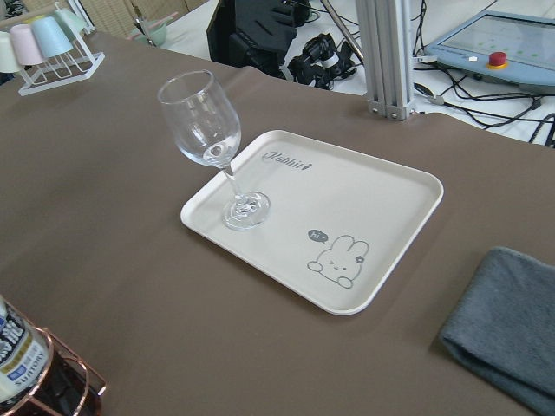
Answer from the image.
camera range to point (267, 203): 55.2cm
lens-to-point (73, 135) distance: 86.8cm
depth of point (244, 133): 69.3cm
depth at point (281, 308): 43.8cm
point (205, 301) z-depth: 47.2cm
